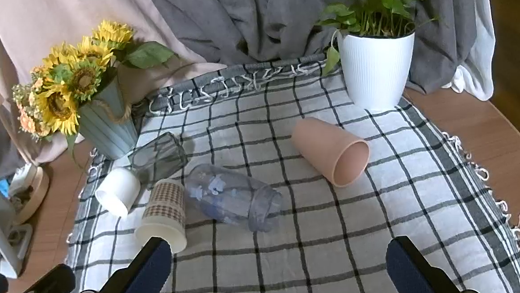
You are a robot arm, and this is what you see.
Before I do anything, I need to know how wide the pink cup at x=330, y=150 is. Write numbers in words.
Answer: Seven centimetres.
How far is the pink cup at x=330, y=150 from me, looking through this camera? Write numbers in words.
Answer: Thirty-six centimetres.
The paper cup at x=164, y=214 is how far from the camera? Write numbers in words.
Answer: Thirty-four centimetres.
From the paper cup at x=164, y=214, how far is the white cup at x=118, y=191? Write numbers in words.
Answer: Thirteen centimetres.
